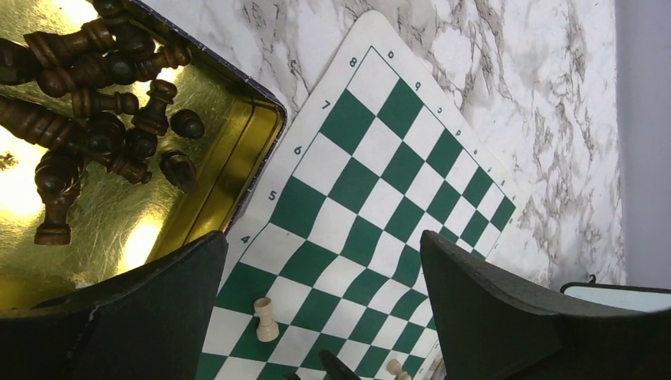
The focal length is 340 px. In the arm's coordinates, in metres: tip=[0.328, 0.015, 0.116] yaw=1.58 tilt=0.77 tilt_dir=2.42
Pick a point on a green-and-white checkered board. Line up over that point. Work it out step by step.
Green-and-white checkered board: pixel (383, 172)
Where the gripper would land: (244, 181)
Offset right in the image ≈ 0.119 m
Offset up in the image ≈ -0.010 m (measured parallel to the ground, though from here the point appears above the landing spot)
Image right, in the arm's axes = (cos(yaw), sin(yaw)) = (cos(1.58), sin(1.58)) = (-0.009, 1.000)
Image up, in the arm's axes = (-sin(yaw), cos(yaw)) = (-1.000, -0.009)
Move = offset right × image right + offset up × image up = 0.119 × (-0.009, 1.000) + (-0.010) × (-1.000, -0.009) = (0.009, 0.119) m
New position = tip + move = (0.328, 0.015) + (0.009, 0.119) = (0.337, 0.134) m
Distance to move = √(0.009² + 0.119²) = 0.119 m
Lined up before the move (within 0.02 m)? 0.119 ≥ 0.02, so no
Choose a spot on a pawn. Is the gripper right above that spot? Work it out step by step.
Pawn: pixel (92, 102)
Where the gripper would land: (244, 181)
Offset right in the image ≈ -0.074 m
Offset up in the image ≈ 0.056 m
Image right, in the arm's axes = (cos(yaw), sin(yaw)) = (cos(1.58), sin(1.58)) = (-0.009, 1.000)
Image up, in the arm's axes = (-sin(yaw), cos(yaw)) = (-1.000, -0.009)
Move = offset right × image right + offset up × image up = -0.074 × (-0.009, 1.000) + 0.056 × (-1.000, -0.009) = (-0.055, -0.075) m
New position = tip + move = (0.328, 0.015) + (-0.055, -0.075) = (0.273, -0.060) m
Distance to move = √((-0.055)² + (-0.075)²) = 0.093 m
Lined up (within 0.02 m)? 0.093 ≥ 0.02, so no
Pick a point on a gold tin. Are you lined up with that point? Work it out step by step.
Gold tin: pixel (134, 222)
Where the gripper would land: (244, 181)
Offset right in the image ≈ -0.067 m
Offset up in the image ≈ -0.013 m
Image right, in the arm's axes = (cos(yaw), sin(yaw)) = (cos(1.58), sin(1.58)) = (-0.009, 1.000)
Image up, in the arm's axes = (-sin(yaw), cos(yaw)) = (-1.000, -0.009)
Move = offset right × image right + offset up × image up = -0.067 × (-0.009, 1.000) + (-0.013) × (-1.000, -0.009) = (0.014, -0.067) m
New position = tip + move = (0.328, 0.015) + (0.014, -0.067) = (0.342, -0.052) m
Distance to move = √(0.014² + (-0.067)²) = 0.068 m
Lined up (within 0.02 m)? 0.068 ≥ 0.02, so no
